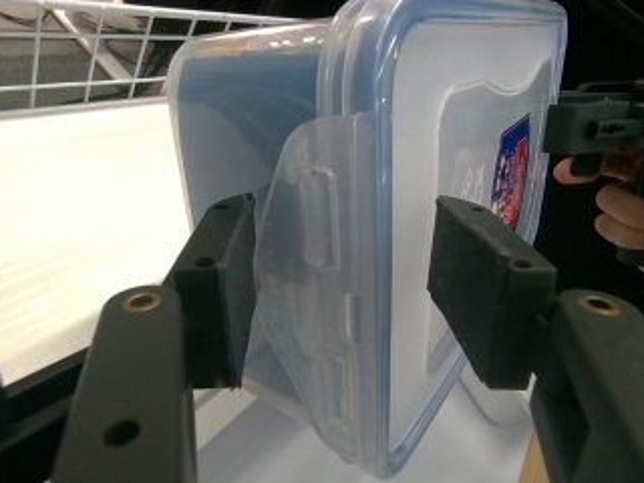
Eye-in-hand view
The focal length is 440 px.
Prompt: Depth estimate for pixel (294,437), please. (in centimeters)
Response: 37 centimeters

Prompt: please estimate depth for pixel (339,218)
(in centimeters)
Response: 11 centimeters

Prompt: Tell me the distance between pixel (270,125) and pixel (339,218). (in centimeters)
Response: 4 centimeters

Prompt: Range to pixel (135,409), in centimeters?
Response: 5 centimeters

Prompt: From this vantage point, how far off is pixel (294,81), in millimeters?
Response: 115 millimeters

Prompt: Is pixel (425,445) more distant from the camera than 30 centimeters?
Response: Yes

